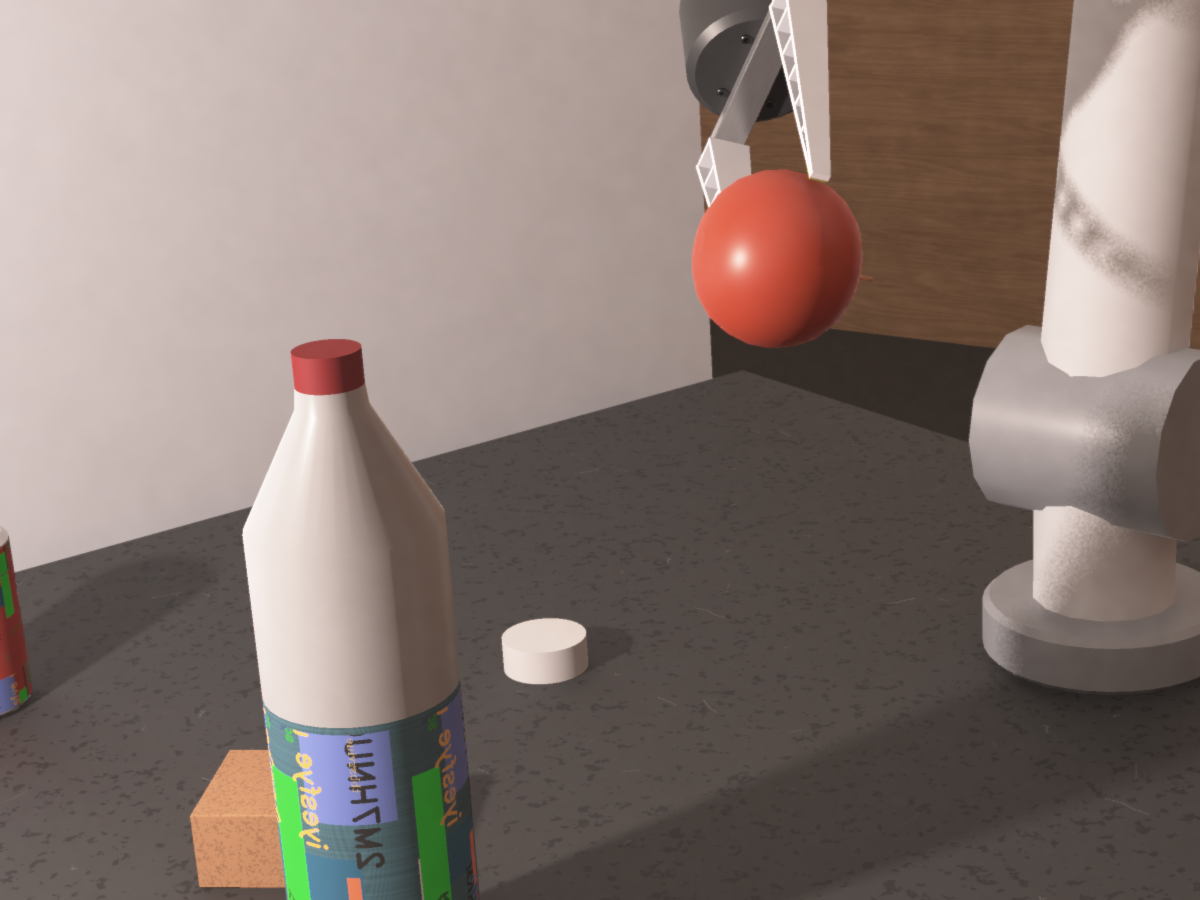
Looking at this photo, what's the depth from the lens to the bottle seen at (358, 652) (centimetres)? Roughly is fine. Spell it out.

ninety-four centimetres

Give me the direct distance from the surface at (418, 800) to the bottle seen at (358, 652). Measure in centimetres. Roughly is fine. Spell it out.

eight centimetres

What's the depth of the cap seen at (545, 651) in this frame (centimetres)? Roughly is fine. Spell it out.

one hundred thirty-five centimetres

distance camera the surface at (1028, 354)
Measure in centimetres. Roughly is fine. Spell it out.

one hundred thirty centimetres

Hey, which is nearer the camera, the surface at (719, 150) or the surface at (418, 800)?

the surface at (418, 800)

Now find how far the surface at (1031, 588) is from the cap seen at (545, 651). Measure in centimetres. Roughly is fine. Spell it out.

thirty centimetres

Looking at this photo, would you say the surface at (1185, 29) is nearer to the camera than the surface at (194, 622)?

yes

